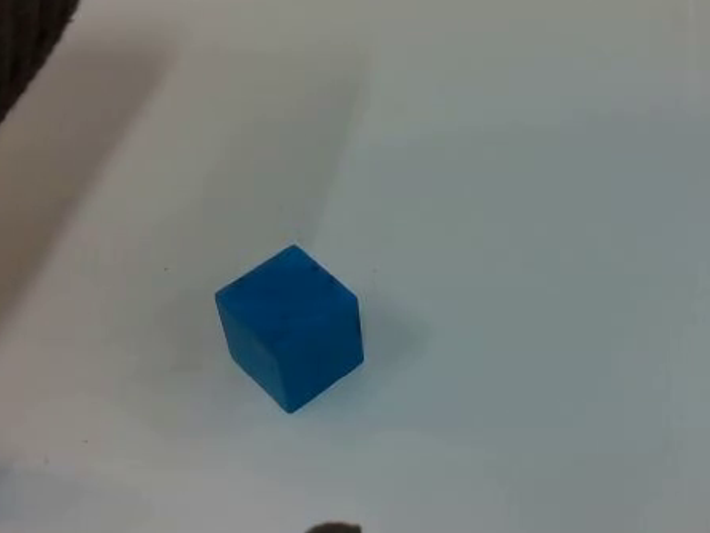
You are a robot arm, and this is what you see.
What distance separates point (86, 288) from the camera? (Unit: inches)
20.9 inches.
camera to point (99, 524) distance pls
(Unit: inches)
17.0 inches.
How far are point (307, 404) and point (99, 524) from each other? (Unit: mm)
107 millimetres.
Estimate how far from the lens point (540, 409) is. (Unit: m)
0.458 metres.
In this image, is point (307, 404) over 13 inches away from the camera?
Yes.
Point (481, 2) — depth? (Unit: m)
0.699 metres.
